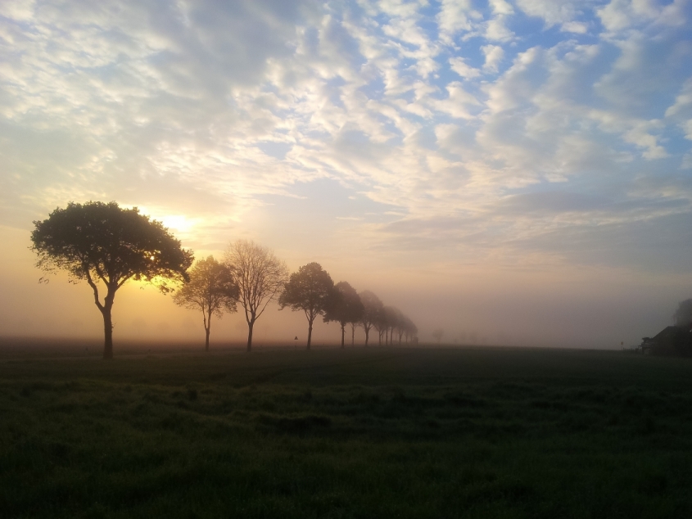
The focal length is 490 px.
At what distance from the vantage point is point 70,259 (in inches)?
1658

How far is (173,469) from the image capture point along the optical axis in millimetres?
10076

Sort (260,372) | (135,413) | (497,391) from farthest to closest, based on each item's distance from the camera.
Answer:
(260,372), (497,391), (135,413)

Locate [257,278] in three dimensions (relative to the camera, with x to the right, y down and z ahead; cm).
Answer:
(-1294, 287, 7283)

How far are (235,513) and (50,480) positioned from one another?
4139mm

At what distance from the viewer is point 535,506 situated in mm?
8546

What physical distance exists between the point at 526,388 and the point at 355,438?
15.0 m

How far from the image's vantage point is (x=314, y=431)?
52.5ft

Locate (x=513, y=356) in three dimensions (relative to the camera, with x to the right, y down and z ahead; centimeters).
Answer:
(2541, 1479, 7393)

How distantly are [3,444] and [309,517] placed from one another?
8.36 metres

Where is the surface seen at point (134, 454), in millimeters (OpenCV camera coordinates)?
(-4757, 4413, 11287)

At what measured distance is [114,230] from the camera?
138 ft

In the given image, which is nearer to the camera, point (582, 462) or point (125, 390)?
point (582, 462)

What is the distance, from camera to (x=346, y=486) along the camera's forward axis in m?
9.47

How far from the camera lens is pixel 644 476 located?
10.4m

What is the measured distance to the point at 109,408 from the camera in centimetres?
1753

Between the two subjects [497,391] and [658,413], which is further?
[497,391]

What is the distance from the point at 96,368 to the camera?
31508 mm

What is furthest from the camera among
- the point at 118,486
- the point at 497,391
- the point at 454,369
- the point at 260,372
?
the point at 454,369

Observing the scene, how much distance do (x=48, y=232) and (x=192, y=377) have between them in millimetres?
20923

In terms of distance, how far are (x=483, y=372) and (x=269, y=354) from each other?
96.9 feet

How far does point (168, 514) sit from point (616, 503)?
7.74m

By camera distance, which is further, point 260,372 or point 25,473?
point 260,372
